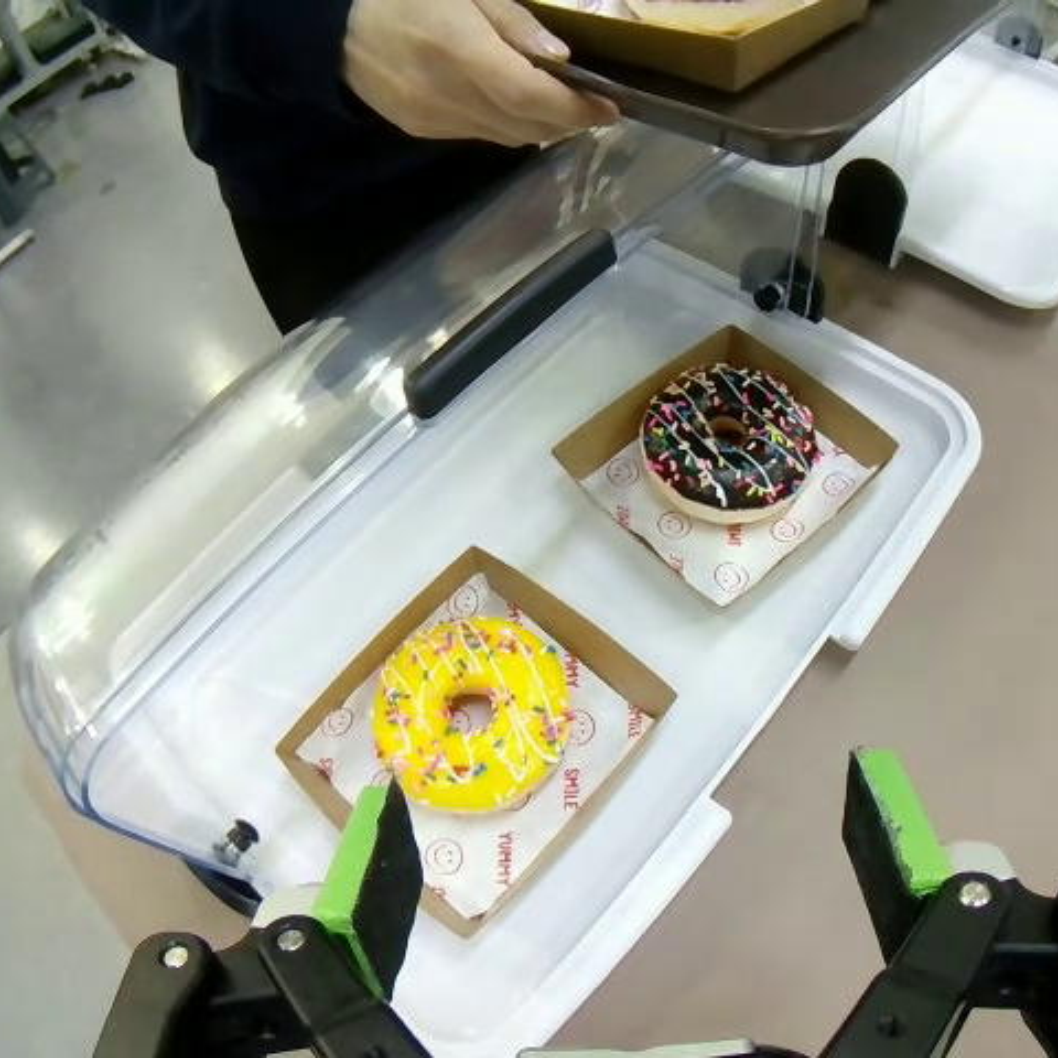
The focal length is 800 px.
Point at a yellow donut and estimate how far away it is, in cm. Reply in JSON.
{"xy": [450, 770], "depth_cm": 33.6}
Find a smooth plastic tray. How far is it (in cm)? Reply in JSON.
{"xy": [474, 479], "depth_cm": 45.6}
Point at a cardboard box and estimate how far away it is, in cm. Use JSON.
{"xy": [574, 633], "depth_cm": 38.0}
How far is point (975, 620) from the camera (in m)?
0.394
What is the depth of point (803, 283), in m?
0.447
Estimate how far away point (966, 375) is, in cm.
48.1
